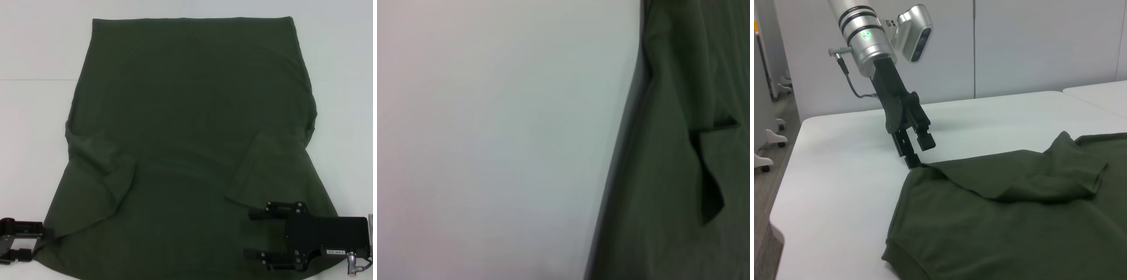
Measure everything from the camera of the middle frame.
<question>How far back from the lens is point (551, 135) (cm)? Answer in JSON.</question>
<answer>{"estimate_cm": 18.0}</answer>
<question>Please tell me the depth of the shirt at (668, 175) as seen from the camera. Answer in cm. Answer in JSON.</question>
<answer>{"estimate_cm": 24.5}</answer>
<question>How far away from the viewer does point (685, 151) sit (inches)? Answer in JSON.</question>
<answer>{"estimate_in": 10.2}</answer>
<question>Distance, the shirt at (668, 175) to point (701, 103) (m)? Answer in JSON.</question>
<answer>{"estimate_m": 0.067}</answer>
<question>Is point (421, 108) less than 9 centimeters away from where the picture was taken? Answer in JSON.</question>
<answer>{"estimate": false}</answer>
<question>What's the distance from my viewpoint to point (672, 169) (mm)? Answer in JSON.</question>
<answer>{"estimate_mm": 249}</answer>
